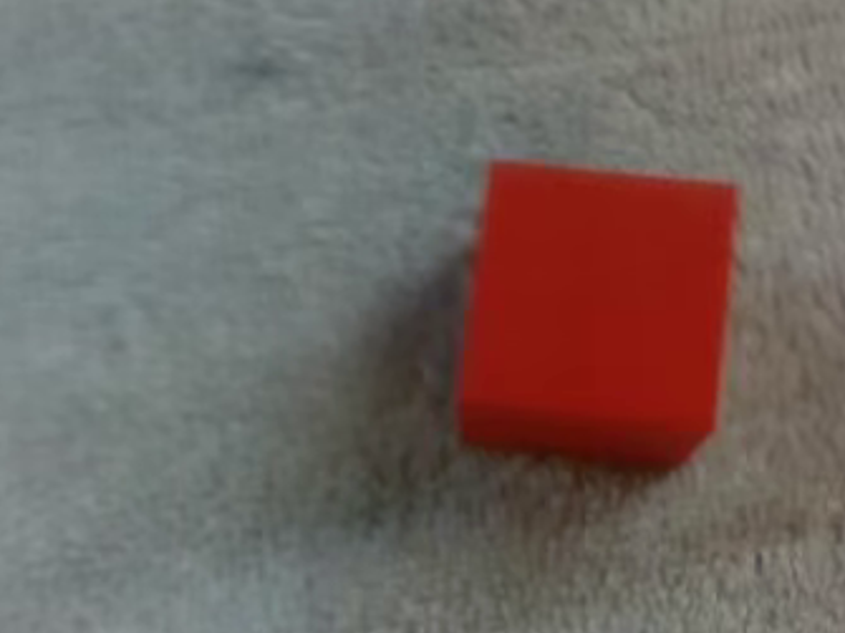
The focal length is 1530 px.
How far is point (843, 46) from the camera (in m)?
0.28
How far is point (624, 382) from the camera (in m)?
0.24
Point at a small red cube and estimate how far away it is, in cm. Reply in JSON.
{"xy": [601, 268], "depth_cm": 23.9}
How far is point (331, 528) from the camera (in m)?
0.27
